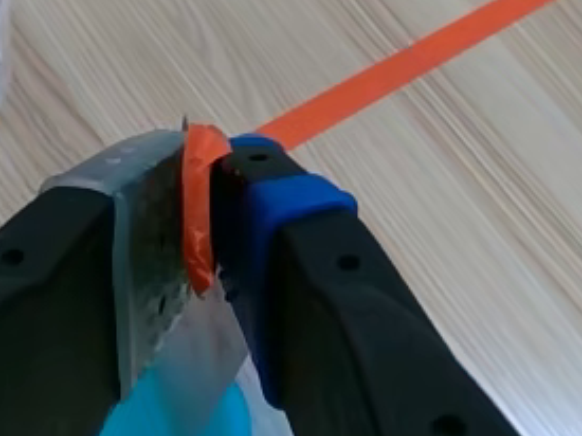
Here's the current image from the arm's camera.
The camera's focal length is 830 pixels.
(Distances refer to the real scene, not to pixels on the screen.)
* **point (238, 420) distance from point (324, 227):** 27.3 centimeters.
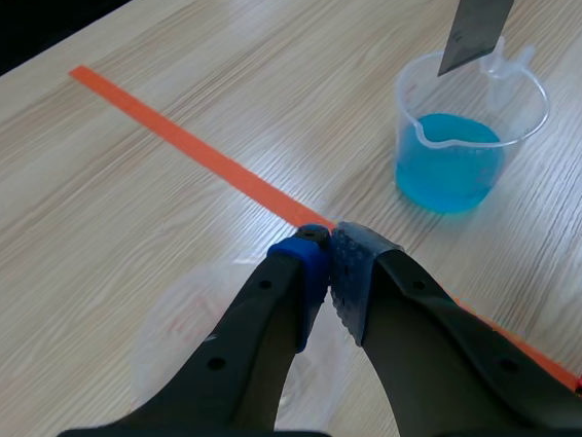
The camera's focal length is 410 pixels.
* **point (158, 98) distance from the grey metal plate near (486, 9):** 31.0 centimeters.
